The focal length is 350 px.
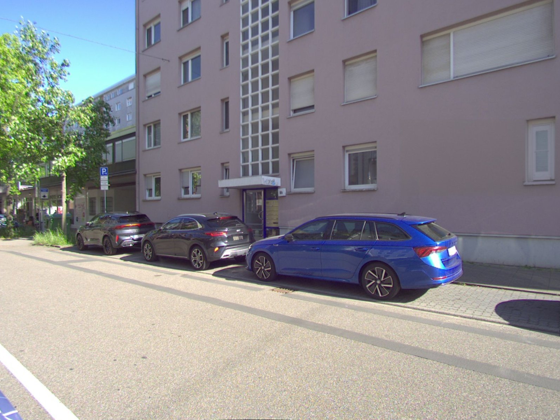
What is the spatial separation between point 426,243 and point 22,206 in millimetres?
47761

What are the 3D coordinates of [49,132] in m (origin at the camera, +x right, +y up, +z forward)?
(-12.17, 3.96, 17.68)

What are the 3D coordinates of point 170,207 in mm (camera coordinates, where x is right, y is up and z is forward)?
(-5553, 136, 17468)

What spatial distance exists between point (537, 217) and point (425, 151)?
10.1 ft

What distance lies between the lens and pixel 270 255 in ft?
25.4

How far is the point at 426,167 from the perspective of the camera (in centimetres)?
1020

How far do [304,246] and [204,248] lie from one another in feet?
10.7

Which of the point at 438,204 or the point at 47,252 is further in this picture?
the point at 47,252

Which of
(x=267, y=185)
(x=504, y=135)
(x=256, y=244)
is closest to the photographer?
(x=256, y=244)

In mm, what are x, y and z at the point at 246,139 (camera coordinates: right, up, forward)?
(-1435, 2933, 14913)

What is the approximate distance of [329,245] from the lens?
681 centimetres

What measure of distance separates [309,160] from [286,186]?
1257mm

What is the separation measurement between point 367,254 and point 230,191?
932 centimetres

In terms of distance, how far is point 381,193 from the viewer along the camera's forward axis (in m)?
10.7

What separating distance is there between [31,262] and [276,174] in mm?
8858

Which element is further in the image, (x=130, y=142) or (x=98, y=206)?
(x=98, y=206)

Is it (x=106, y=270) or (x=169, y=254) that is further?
(x=169, y=254)

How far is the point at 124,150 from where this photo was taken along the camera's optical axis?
2488cm

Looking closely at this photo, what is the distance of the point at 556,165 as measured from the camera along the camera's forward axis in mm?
8410

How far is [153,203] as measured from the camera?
18529 mm

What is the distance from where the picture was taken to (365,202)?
11.0m

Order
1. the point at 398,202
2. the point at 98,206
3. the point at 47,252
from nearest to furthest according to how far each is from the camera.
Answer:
the point at 398,202 < the point at 47,252 < the point at 98,206

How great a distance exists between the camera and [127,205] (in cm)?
2854
